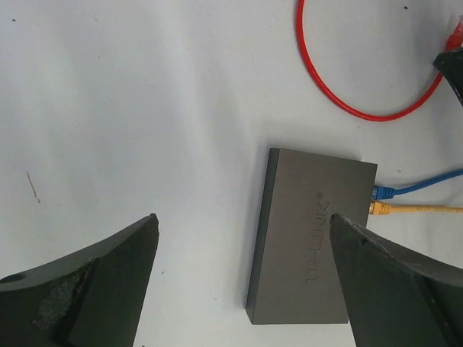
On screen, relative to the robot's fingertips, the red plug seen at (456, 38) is higher.
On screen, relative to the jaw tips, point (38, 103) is higher.
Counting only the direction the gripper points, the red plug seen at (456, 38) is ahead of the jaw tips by 0.225 metres.
